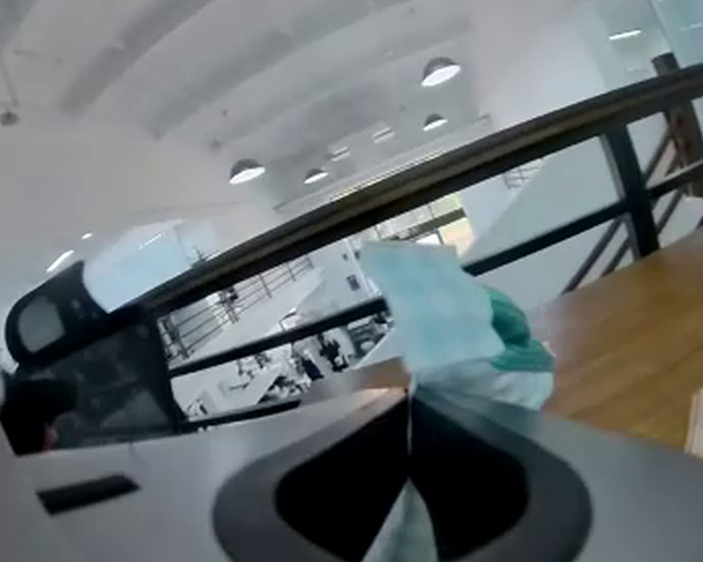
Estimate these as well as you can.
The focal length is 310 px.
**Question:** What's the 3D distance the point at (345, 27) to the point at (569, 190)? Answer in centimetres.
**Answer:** ~375 cm

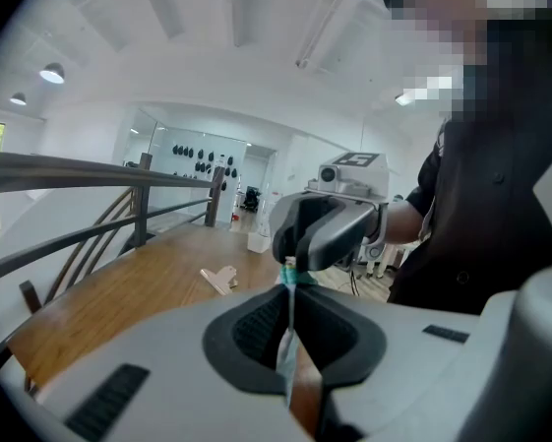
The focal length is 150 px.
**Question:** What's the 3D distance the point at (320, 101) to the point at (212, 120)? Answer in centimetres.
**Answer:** ~292 cm

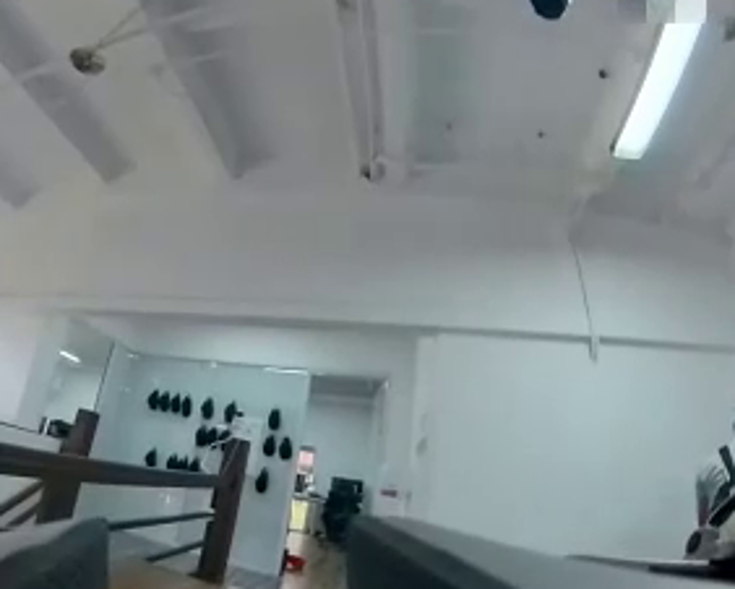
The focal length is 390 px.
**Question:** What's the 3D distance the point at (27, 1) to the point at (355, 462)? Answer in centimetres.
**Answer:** ~729 cm

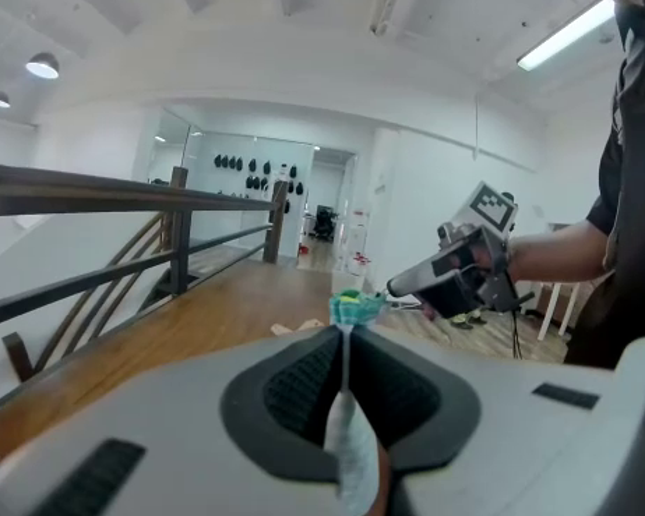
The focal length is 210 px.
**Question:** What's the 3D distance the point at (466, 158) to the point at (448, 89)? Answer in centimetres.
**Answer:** ~92 cm

